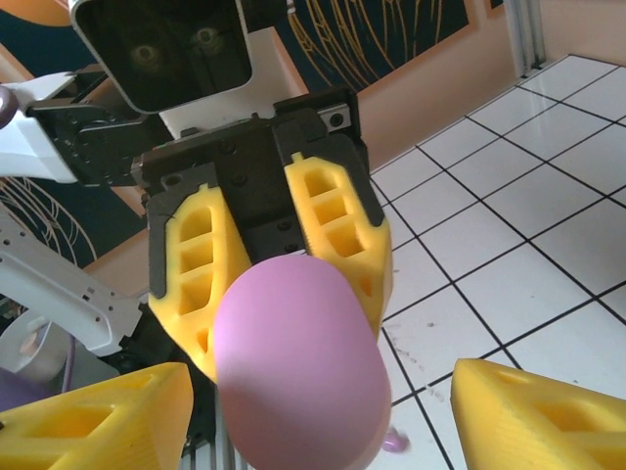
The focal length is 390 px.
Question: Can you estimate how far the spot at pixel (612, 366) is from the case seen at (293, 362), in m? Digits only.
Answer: 0.365

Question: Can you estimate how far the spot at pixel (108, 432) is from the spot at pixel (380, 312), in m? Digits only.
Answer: 0.072

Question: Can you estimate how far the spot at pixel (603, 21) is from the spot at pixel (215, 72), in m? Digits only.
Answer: 0.702

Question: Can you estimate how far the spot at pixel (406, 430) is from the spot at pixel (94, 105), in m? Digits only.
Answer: 0.374

